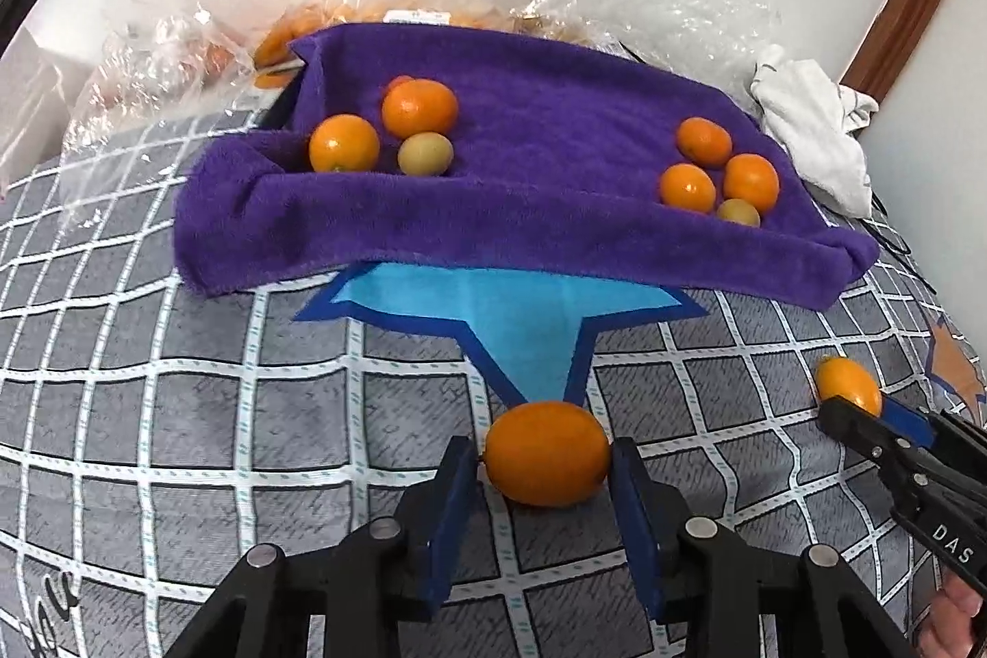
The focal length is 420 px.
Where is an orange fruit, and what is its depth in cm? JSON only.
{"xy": [548, 462], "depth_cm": 11.0}
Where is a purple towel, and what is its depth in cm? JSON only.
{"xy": [548, 236], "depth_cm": 16.3}
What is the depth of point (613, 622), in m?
0.108
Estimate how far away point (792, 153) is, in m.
0.308
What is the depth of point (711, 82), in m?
0.374
